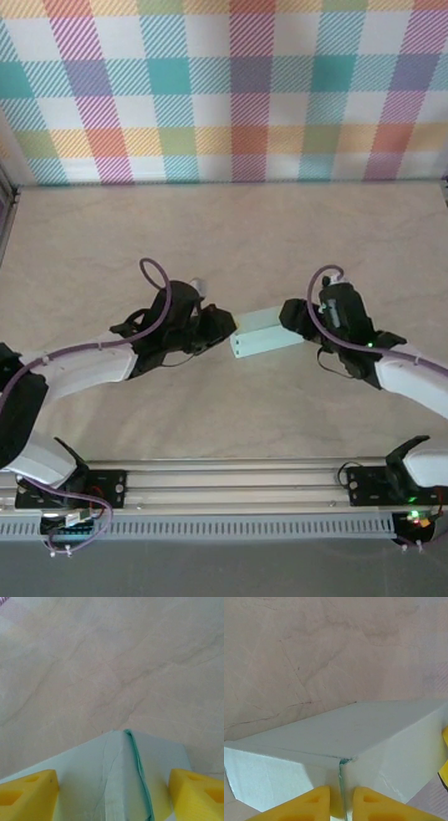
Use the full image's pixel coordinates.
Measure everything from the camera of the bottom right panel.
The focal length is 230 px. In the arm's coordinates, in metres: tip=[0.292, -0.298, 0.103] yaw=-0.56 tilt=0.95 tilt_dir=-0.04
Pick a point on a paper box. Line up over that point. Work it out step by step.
Paper box: pixel (348, 736)
Going straight down, the gripper lands at: (295, 785)
Offset right in the picture ≈ 0.025 m
Offset up in the picture ≈ 0.022 m
Picture right, in the arm's axes = (cos(yaw), sin(yaw)) = (cos(-0.56), sin(-0.56)) = (0.847, -0.531)
Picture up, in the arm's axes = (-sin(yaw), cos(yaw)) = (0.531, 0.847)
Move = offset right × picture right + offset up × picture up = 0.025 × (0.847, -0.531) + 0.022 × (0.531, 0.847) = (0.033, 0.005) m
Goal = tip + move = (0.292, -0.298) + (0.033, 0.005) = (0.325, -0.293) m
Distance to move = √(0.033² + 0.005²) = 0.033 m
Lined up before moving (within 0.02 m)? 0.033 ≥ 0.02, so no
